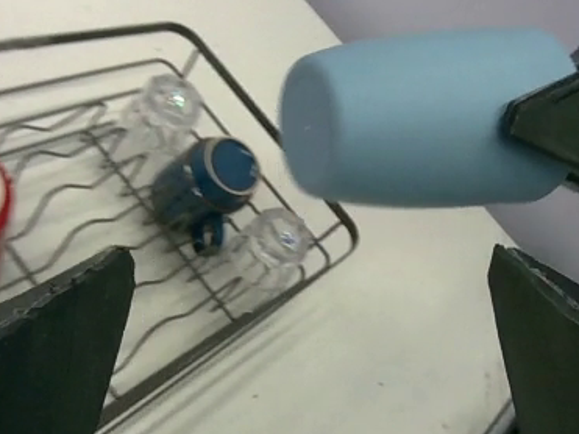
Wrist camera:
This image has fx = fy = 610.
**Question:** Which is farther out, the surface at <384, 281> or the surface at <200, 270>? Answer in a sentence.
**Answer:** I think the surface at <384, 281>.

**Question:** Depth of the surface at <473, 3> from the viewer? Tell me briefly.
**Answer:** 755 mm, roughly.

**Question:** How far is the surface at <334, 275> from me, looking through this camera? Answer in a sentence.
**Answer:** That's 597 mm.

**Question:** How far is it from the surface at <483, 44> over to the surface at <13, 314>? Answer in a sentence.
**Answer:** They're about 189 mm apart.

